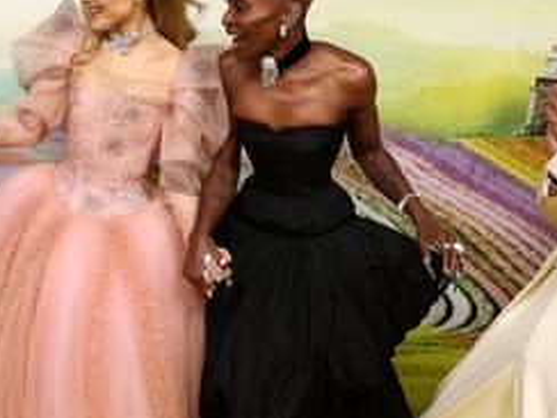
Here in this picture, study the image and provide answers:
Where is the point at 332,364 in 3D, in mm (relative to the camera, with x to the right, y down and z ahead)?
(152, 461, 3062)

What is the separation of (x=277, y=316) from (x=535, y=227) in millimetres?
1698

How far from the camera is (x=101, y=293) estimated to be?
2858 millimetres

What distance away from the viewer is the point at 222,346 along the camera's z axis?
9.87 feet

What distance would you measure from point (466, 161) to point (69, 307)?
1939mm

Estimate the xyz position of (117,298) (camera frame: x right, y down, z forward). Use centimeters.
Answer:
(-46, 26, 285)

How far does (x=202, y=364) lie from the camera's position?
3026 mm

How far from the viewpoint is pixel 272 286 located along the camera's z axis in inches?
120

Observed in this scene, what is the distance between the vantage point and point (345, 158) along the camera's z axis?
4.13 metres

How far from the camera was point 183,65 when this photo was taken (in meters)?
2.99

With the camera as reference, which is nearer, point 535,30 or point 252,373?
point 252,373

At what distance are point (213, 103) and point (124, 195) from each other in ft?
1.26

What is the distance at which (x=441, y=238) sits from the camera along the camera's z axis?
10.3ft

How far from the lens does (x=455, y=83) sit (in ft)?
13.4

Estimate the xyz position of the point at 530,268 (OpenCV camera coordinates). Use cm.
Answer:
(101, 24, 437)

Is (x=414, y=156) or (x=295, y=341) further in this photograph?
(x=414, y=156)

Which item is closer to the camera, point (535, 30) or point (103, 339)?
point (103, 339)

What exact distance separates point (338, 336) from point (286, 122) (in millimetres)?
660

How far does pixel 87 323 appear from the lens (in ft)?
9.28

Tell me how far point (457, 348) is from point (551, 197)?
60.0 inches

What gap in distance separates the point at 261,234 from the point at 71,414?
80cm
